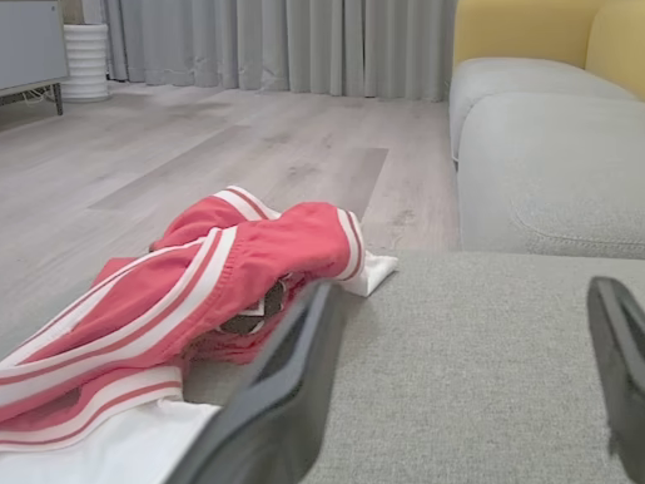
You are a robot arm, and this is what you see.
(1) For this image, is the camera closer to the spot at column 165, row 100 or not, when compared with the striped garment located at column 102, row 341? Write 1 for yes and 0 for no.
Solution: 0
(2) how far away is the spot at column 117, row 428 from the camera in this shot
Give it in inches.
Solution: I'd say 12 inches.
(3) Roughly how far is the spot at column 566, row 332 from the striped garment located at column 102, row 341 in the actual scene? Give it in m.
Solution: About 0.25 metres apart.
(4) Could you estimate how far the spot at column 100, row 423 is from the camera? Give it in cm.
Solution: It's about 31 centimetres away.
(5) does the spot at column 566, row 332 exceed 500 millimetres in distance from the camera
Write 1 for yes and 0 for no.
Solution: 0
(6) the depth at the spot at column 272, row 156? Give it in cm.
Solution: Estimated at 237 centimetres.
